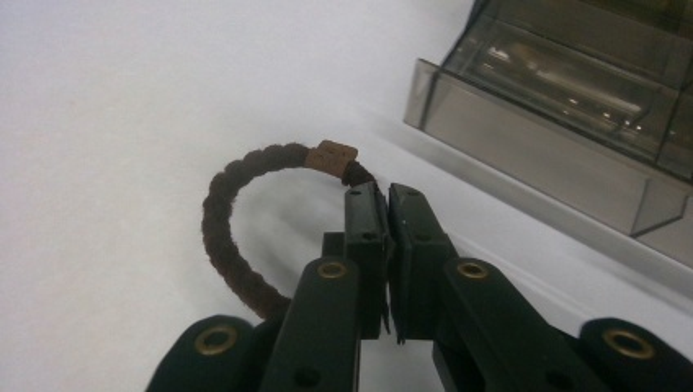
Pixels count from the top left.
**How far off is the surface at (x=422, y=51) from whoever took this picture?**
roughly 7.4 inches

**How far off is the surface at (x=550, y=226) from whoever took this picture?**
roughly 5.7 inches

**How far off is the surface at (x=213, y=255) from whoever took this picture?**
roughly 3.4 inches

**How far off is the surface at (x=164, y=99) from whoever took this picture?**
roughly 6.8 inches

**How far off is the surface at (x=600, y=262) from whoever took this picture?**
roughly 5.4 inches

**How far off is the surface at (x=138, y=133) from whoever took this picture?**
roughly 6.4 inches

